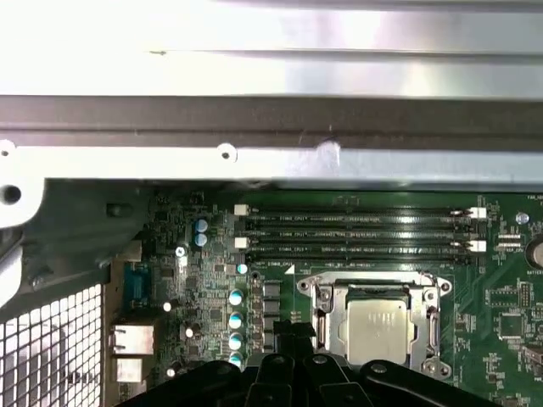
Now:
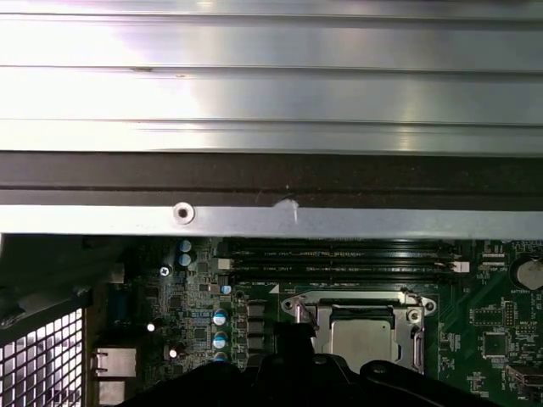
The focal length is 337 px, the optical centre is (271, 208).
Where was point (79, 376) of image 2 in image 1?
[98, 353]
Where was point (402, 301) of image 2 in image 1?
[418, 281]
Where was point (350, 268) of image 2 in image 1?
[366, 248]
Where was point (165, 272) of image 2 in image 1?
[181, 252]
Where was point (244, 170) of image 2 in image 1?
[287, 112]
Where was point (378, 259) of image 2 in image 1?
[394, 239]
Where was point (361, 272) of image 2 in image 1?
[376, 253]
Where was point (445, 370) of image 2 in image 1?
[460, 352]
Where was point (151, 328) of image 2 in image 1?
[167, 308]
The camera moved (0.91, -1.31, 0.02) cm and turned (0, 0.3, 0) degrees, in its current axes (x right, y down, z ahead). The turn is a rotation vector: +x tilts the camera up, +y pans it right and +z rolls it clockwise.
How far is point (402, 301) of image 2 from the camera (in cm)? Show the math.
Same point in image 1: (418, 281)
Lens distortion: small
Without the rotation = (418, 281) rotated by (0, -0.3, 0) degrees = (416, 281)
Parallax in y = 281 - 301 = -20 px
Pixels from centre = 281 - 208 = 73 px
Depth = (focal length × move down - pixels from centre × move ahead) / parallax = (337 × (-1.31) - 73 × 0.02) / (-20) = (-441.47 - 1.46) / (-20) = -442.93 / (-20) = 22.1 cm
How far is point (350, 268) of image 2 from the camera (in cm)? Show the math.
Same point in image 1: (366, 248)
Lens distortion: small
Without the rotation = (366, 248) rotated by (0, -0.3, 0) degrees = (364, 248)
Parallax in y = 248 - 268 = -20 px
Pixels from centre = 248 - 208 = 40 px
Depth = (focal length × move down - pixels from centre × move ahead) / parallax = (337 × (-1.31) - 40 × 0.02) / (-20) = (-441.47 - 0.8) / (-20) = -442.27 / (-20) = 22.1 cm
